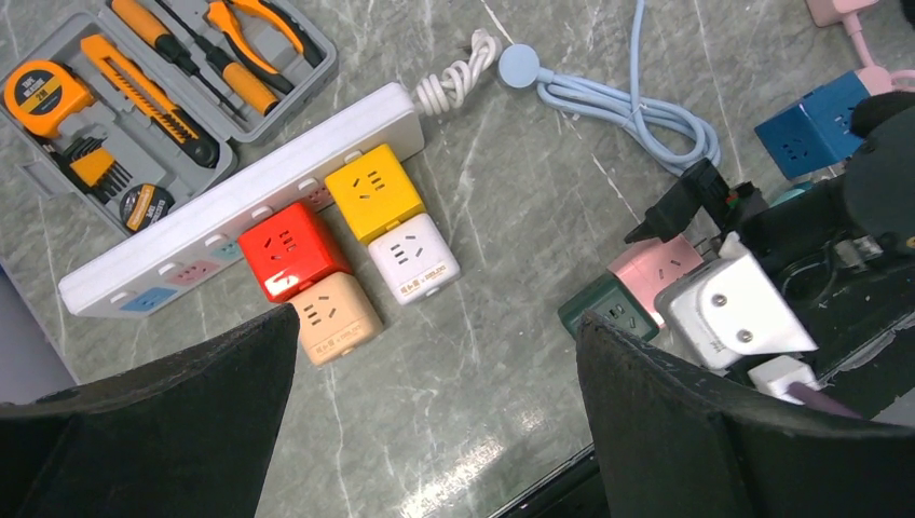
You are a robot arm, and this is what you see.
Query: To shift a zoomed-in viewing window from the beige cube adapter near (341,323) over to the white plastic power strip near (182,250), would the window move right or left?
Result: left
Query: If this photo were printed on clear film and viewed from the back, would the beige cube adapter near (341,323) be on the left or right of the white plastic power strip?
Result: left
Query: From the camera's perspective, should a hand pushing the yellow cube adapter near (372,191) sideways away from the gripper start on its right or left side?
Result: right
